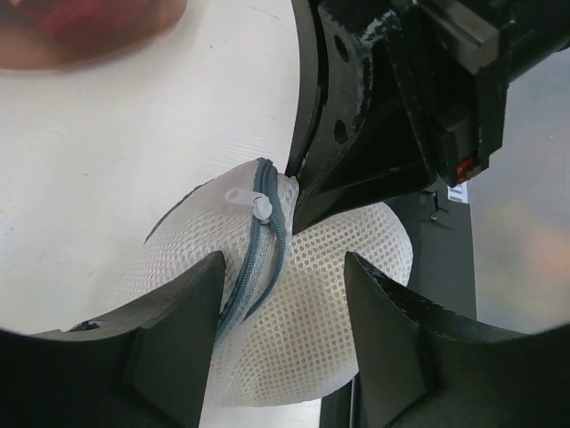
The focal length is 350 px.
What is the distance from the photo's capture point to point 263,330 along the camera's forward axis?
0.188 m

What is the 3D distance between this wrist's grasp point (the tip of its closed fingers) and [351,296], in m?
0.033

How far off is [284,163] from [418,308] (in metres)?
0.319

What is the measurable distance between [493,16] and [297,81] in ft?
1.240

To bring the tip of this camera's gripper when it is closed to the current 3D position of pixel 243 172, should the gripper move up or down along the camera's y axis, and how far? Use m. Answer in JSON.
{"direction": "up", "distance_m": 0.041}

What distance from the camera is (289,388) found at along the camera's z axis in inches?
7.77

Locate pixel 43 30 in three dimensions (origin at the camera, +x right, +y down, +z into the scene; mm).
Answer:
(-236, -183, 335)

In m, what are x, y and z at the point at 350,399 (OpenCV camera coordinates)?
(0.060, 0.168, 0.326)

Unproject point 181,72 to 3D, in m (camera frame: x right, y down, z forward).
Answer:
(-0.122, -0.169, 0.400)

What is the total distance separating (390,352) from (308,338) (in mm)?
111

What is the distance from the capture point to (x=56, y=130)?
1.125ft

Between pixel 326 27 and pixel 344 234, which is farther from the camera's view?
pixel 344 234

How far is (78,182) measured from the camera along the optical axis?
332 millimetres

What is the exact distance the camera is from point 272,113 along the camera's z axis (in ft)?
1.348

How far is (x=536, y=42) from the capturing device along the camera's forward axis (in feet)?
0.355

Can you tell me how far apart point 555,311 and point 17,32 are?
65.7 centimetres

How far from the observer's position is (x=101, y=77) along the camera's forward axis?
1.225 feet

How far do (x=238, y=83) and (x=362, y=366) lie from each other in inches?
14.69

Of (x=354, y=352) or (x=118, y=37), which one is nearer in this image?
(x=354, y=352)

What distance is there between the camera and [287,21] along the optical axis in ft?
1.528

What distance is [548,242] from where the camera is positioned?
0.448 meters

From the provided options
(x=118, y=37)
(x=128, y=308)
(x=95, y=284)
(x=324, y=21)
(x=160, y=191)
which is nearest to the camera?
(x=128, y=308)

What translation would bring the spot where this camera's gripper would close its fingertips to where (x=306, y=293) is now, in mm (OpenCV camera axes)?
(12, 23, 39)

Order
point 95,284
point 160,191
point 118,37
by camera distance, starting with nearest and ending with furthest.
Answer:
point 95,284 → point 160,191 → point 118,37

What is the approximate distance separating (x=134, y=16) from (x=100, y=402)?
0.422 metres

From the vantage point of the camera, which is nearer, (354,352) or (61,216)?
(354,352)

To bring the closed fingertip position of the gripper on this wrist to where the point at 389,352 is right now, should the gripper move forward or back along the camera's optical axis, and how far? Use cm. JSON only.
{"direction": "back", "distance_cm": 6.5}
